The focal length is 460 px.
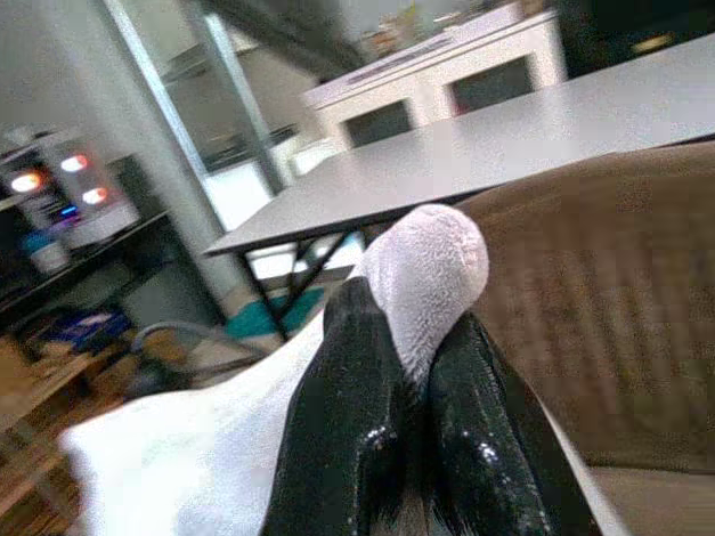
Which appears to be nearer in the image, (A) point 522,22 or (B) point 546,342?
(B) point 546,342

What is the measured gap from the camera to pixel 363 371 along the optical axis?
6.3 centimetres

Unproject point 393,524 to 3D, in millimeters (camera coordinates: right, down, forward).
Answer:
(5, 34, 62)

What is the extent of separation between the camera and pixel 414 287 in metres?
0.073

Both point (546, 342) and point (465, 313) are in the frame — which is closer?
point (465, 313)

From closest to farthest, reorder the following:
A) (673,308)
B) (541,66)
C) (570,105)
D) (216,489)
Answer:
1. (216,489)
2. (673,308)
3. (570,105)
4. (541,66)

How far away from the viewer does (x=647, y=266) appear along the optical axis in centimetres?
50.8

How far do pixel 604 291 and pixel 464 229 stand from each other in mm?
527

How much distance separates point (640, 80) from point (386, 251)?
3.519ft

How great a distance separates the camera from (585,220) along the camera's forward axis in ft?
1.790

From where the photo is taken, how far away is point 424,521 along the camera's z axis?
6.9cm

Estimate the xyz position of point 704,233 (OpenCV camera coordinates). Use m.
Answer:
(0.365, -0.037, 0.480)

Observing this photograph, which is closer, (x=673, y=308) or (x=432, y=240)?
(x=432, y=240)

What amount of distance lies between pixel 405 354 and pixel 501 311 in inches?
21.12

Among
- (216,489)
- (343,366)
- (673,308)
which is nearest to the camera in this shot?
(343,366)

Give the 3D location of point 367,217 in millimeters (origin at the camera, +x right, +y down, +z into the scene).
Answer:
(18, -93, 848)

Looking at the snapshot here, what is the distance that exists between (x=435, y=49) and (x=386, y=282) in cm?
137.5

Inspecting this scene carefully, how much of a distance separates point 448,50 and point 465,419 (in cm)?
138.4

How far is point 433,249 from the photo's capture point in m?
0.073

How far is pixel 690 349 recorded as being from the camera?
1.609 ft

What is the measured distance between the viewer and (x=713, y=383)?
1.593ft

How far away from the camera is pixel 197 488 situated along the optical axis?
11.3 centimetres

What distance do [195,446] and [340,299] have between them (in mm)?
68
